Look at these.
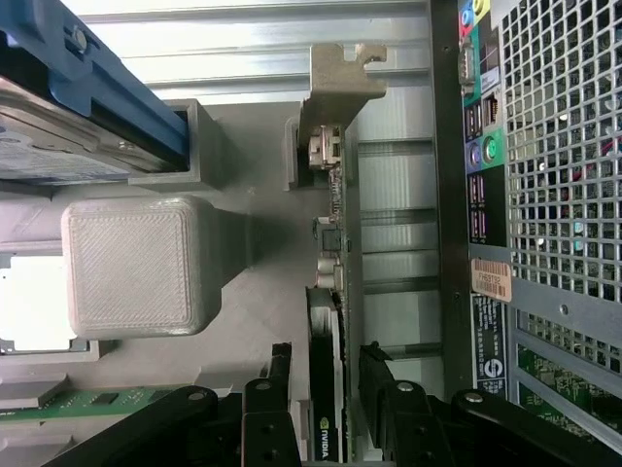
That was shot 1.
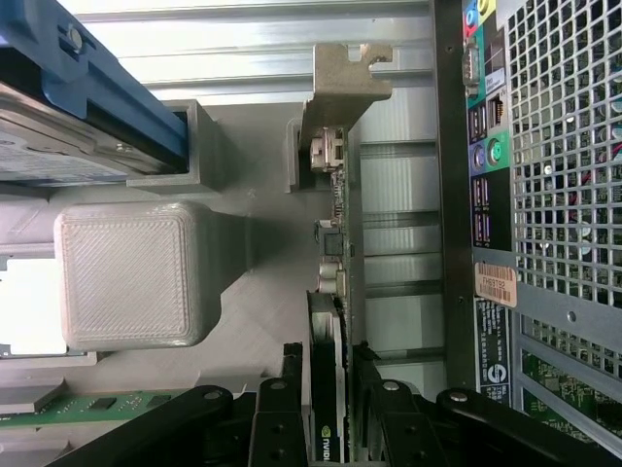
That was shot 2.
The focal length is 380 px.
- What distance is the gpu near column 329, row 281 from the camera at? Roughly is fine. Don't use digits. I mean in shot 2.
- One hundred forty-five millimetres
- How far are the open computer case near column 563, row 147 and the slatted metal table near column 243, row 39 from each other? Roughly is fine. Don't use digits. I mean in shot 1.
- One hundred seventy-three millimetres
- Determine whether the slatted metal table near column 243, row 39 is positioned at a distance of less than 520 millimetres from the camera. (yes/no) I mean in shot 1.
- Yes
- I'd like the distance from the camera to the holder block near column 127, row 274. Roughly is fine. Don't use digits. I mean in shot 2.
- Seventy-one millimetres
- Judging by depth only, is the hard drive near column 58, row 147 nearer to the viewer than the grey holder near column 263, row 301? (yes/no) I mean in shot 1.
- Yes
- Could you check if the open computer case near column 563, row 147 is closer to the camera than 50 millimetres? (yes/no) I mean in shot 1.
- No
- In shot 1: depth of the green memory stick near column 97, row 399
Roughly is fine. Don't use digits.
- Two hundred one millimetres
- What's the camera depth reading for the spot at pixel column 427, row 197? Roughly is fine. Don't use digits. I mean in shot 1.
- Two hundred twenty-two millimetres
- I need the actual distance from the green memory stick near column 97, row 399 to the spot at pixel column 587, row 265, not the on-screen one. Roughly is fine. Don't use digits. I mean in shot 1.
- Two hundred thirty-one millimetres
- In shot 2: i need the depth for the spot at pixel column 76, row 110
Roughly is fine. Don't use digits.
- Ninety millimetres
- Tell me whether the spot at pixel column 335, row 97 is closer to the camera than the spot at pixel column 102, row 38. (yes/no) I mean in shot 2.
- Yes
